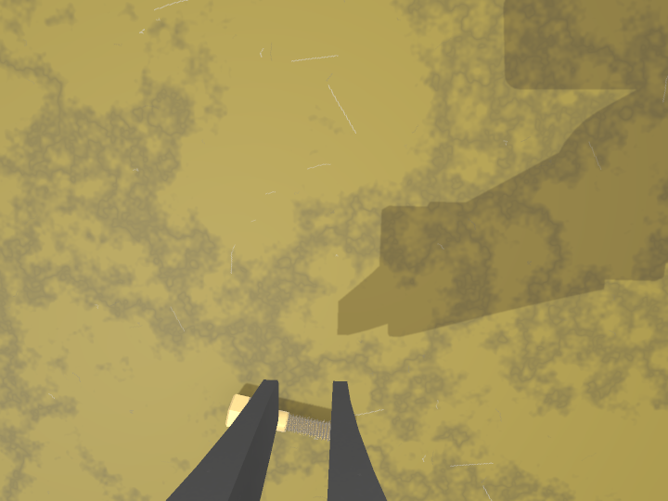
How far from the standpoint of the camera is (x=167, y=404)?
0.172m

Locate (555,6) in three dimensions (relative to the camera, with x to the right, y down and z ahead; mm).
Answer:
(82, -90, 146)

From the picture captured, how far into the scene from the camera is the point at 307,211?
0.522 ft

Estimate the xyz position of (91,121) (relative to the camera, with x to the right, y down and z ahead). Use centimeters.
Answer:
(-9.7, -5.2, 15.8)

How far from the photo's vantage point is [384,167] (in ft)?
0.511

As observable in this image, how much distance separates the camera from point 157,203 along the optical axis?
0.161 metres

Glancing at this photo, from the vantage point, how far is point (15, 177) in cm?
16.2

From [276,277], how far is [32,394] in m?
0.120

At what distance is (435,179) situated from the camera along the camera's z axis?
0.156 m

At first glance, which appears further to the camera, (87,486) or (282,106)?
(87,486)

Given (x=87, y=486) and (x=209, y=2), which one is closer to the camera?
(x=209, y=2)

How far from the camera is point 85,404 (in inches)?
6.81

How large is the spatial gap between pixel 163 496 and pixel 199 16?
20.3 centimetres

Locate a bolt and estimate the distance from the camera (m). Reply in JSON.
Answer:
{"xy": [283, 420], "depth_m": 0.160}

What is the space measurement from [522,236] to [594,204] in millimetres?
29

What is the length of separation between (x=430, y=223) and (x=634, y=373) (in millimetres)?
105

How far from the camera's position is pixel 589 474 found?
0.169 metres
